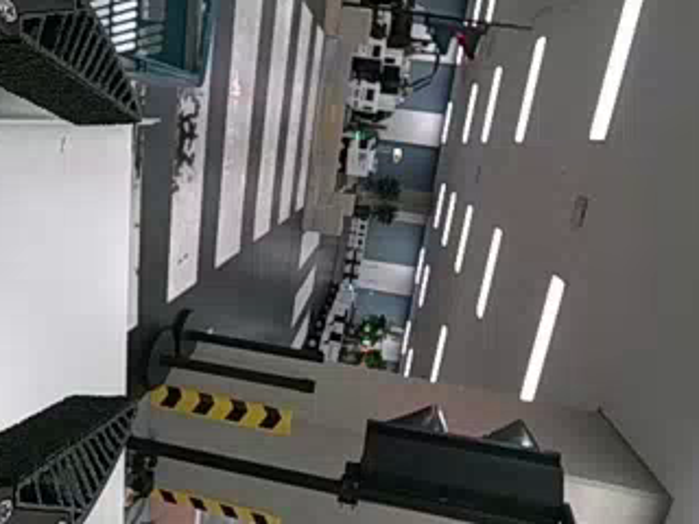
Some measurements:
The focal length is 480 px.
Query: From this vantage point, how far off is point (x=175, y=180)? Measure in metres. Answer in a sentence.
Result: The depth is 2.46 m.
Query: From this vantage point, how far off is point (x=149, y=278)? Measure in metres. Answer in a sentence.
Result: The depth is 2.35 m.
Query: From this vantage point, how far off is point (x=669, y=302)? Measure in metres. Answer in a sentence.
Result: The depth is 2.69 m.
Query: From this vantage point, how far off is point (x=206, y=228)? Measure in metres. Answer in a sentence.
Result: The depth is 3.01 m.
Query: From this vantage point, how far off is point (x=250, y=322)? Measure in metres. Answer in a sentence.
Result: The depth is 4.58 m.
